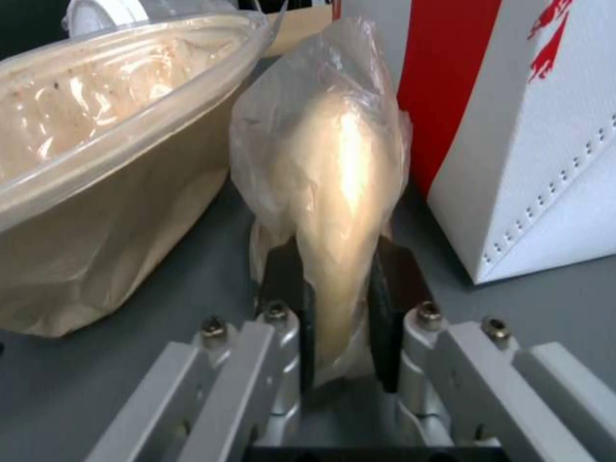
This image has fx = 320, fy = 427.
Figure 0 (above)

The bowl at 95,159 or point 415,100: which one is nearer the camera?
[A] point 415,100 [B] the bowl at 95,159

[B]

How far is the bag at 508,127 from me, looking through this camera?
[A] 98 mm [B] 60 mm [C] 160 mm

[A]

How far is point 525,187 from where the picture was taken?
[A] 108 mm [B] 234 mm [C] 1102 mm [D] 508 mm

[A]

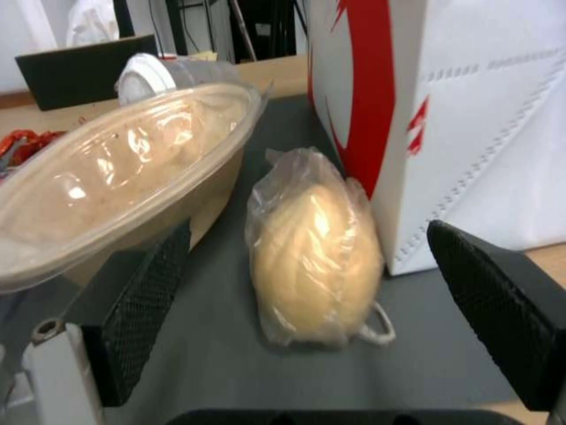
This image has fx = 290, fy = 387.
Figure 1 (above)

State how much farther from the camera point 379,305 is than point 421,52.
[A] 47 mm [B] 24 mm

[A]

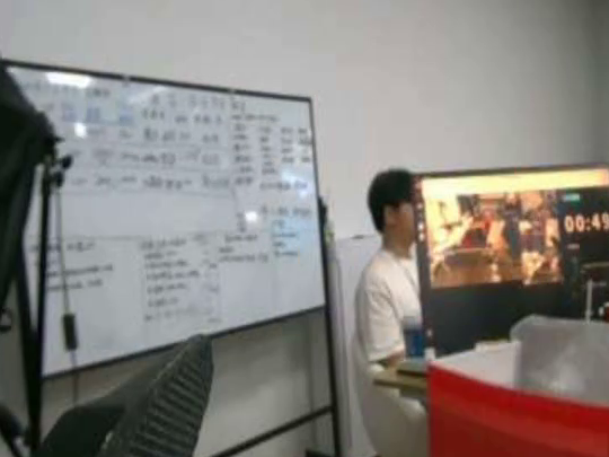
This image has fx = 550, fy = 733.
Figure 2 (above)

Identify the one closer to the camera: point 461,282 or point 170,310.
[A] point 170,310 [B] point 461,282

[B]

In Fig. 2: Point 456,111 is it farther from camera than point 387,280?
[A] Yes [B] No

[A]

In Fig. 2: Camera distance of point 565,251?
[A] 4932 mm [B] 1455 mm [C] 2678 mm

[B]

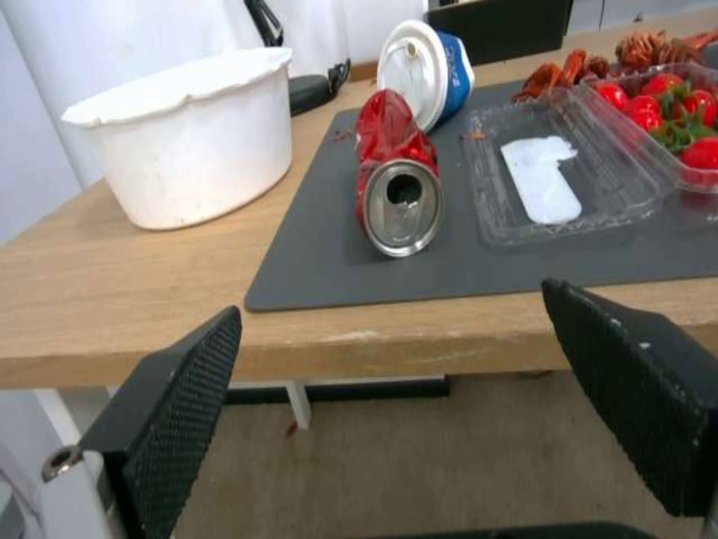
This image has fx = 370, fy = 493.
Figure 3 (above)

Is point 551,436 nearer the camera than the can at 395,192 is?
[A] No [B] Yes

[A]

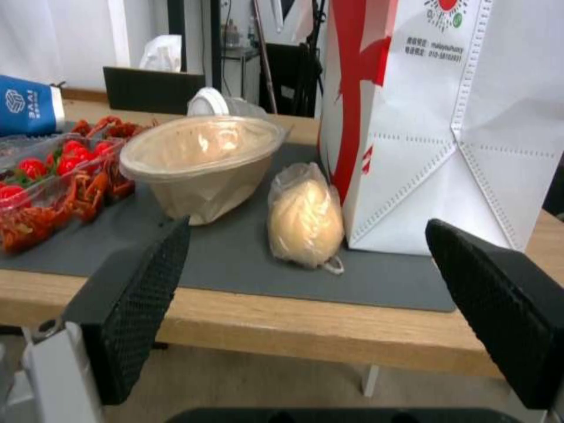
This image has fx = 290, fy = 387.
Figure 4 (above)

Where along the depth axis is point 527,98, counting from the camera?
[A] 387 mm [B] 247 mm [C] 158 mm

[B]

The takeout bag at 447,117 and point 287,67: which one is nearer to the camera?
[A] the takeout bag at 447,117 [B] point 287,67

[A]

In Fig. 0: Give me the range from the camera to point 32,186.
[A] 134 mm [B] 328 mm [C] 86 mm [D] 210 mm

[C]

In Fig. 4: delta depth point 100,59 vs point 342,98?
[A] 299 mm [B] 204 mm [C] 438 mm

[C]

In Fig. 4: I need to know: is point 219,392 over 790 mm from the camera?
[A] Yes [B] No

[A]

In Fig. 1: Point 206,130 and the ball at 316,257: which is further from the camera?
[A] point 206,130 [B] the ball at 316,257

[A]

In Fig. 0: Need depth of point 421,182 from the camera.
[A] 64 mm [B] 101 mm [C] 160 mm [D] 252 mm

[C]

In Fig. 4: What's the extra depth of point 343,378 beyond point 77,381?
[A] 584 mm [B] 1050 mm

[B]

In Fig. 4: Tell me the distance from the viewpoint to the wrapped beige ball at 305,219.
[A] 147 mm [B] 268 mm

[B]

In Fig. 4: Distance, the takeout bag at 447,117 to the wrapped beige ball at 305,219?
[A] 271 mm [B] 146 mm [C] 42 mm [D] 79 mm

[B]

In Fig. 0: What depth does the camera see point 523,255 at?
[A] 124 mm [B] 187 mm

[A]

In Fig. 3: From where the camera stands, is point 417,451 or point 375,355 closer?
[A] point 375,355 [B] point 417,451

[A]

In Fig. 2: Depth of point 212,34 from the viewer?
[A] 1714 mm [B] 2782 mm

[B]

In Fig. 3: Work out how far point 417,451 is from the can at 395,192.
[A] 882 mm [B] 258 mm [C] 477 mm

[A]

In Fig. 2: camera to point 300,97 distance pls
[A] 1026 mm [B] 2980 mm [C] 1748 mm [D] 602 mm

[B]

